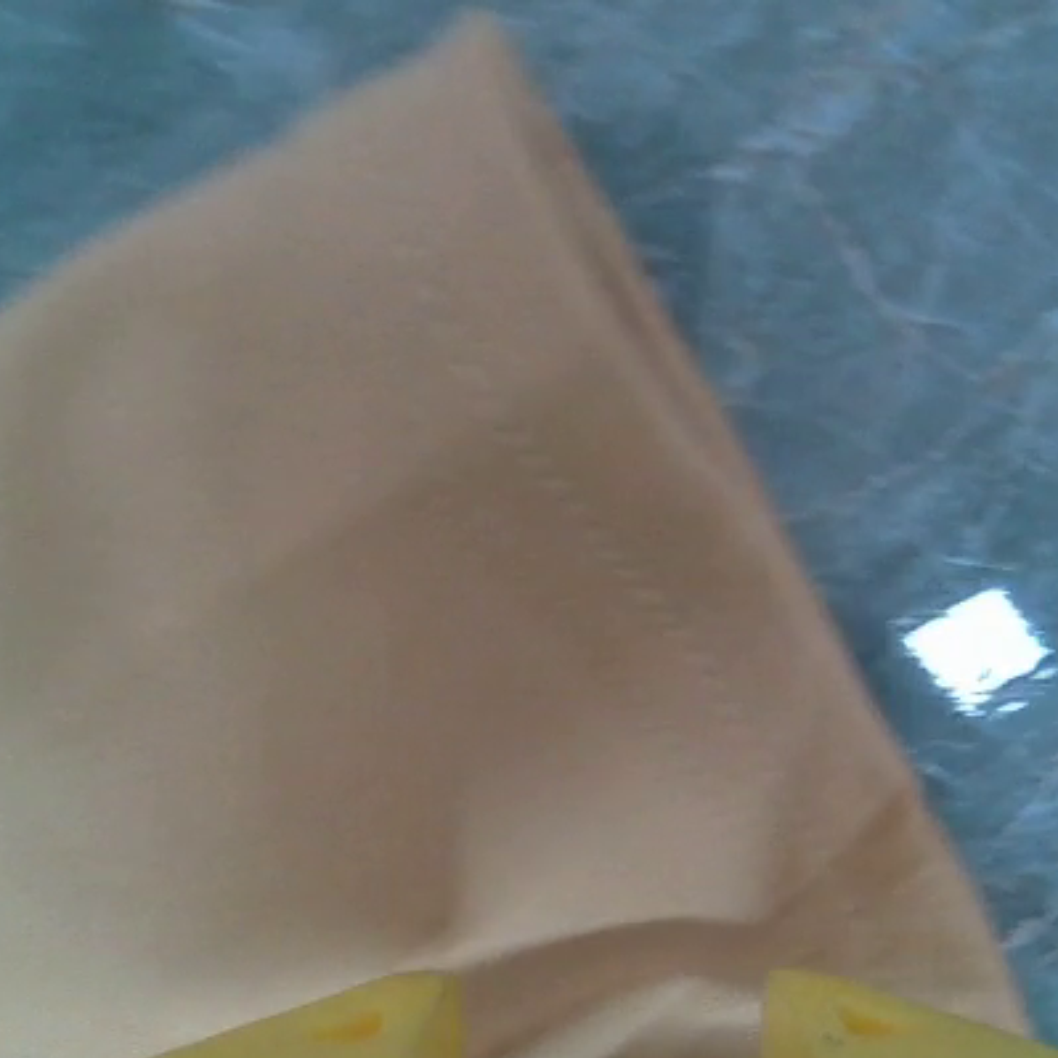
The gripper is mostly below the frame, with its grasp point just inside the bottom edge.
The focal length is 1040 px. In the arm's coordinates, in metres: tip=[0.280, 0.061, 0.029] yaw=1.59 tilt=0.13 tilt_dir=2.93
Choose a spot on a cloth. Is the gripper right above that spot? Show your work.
Cloth: pixel (308, 611)
Where the gripper would land: (610, 936)
Offset right in the image ≈ -0.027 m
Offset up in the image ≈ 0.035 m
Image right, in the arm's axes = (cos(yaw), sin(yaw)) = (cos(1.59), sin(1.59)) = (-0.019, 1.000)
Image up, in the arm's axes = (-sin(yaw), cos(yaw)) = (-1.000, -0.019)
Move = offset right × image right + offset up × image up = -0.027 × (-0.019, 1.000) + 0.035 × (-1.000, -0.019) = (-0.034, -0.028) m
Goal = tip + move = (0.280, 0.061) + (-0.034, -0.028) = (0.246, 0.033) m
Length of the move = √((-0.034)² + (-0.028)²) = 0.044 m
Lined up (within 0.02 m)? 0.044 ≥ 0.02, so no
